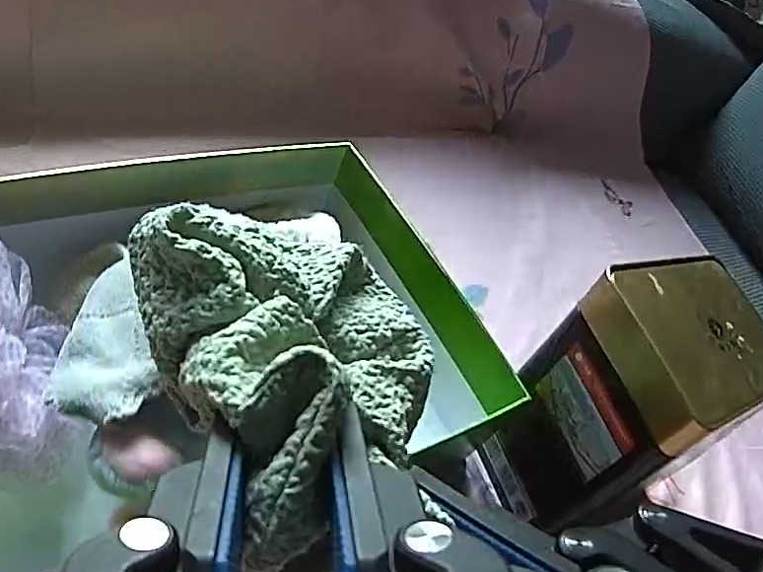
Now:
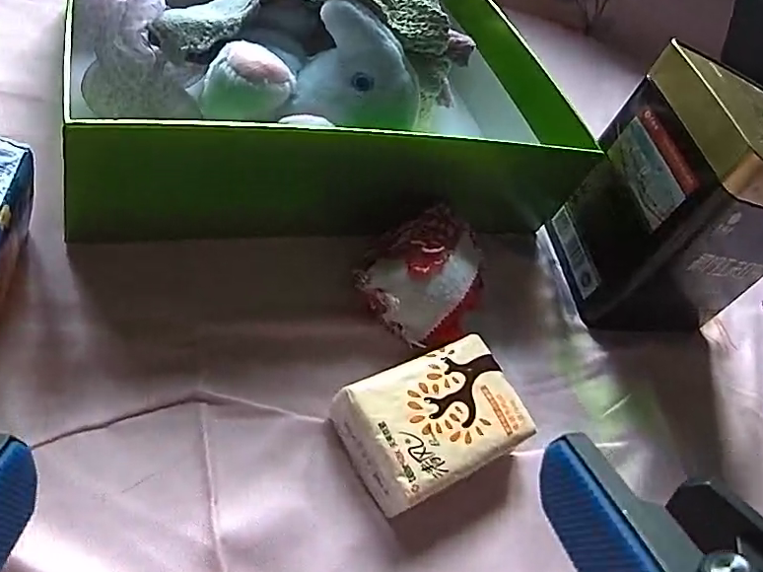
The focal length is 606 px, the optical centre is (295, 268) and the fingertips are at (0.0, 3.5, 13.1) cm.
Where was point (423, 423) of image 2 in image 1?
out of view
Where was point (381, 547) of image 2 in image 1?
out of view
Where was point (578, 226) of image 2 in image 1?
[509, 454]
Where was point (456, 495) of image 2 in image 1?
out of view
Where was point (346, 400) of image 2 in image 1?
out of view
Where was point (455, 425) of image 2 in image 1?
out of view
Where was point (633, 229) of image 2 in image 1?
[566, 473]
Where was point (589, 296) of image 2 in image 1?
[524, 524]
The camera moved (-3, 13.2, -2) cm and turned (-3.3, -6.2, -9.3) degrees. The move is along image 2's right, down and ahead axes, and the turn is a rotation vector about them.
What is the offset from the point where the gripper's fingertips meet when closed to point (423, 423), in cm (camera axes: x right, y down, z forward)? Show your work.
In image 1: out of view, so can't triangulate
Depth ≈ 21.9 cm
Right of the camera ≈ 4.8 cm
Down from the camera ≈ 5.9 cm
Offset = (right, down, depth) − fingertips = (4.8, 5.9, 21.9) − (0.0, 3.5, 13.1) = (4.8, 2.4, 8.8) cm
If I closed now, would that point be between the fingertips? no
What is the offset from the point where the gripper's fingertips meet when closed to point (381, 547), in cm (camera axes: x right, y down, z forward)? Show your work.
In image 1: out of view, so can't triangulate
Depth ≈ 21.0 cm
Right of the camera ≈ 3.2 cm
Down from the camera ≈ 10.6 cm
Offset = (right, down, depth) − fingertips = (3.2, 10.6, 21.0) − (0.0, 3.5, 13.1) = (3.2, 7.1, 7.9) cm
If I closed now, would that point be between the fingertips? no
